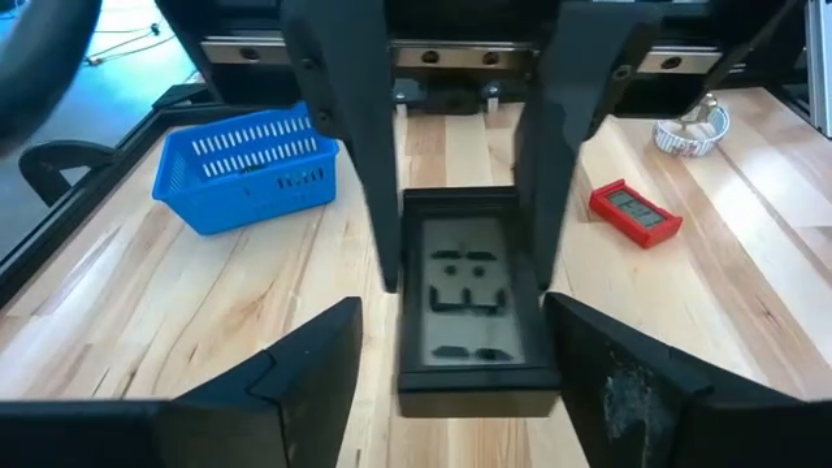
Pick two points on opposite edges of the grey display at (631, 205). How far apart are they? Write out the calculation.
Physical size ≈ 4.2 cm
Opposite edges: (613, 192), (656, 224)
Apparent size = sqrt((656 - 613)^2 + (224 - 192)^2) = 54 px
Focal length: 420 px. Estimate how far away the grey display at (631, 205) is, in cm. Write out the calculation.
Distance from the camera = focal length * physical size / apparent size = 420 * 4.2 / 54 = 32.7 cm
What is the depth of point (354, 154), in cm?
11.2
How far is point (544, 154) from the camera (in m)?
0.111
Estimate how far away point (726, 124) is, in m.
0.385
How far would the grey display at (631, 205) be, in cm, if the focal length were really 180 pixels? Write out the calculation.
Distance from the camera = focal length * physical size / apparent size = 180 * 4.2 / 54 = 14.0 cm
